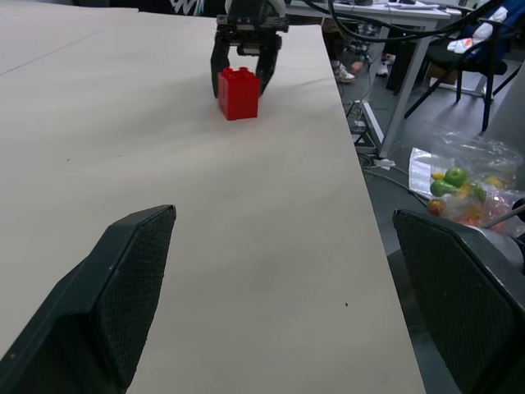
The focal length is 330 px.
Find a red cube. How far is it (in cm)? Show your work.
Position in the image: (239, 86)
Edges: (239, 70), (239, 118)
Size in the image = 118 - 70 = 48 px
Physical size ≈ 4.6 cm
Depth = focal length * physical size / size in the image = 330 * 4.6 / 48 = 31.6 cm
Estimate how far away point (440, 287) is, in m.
0.077
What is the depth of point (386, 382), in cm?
12.9
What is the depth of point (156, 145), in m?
0.267
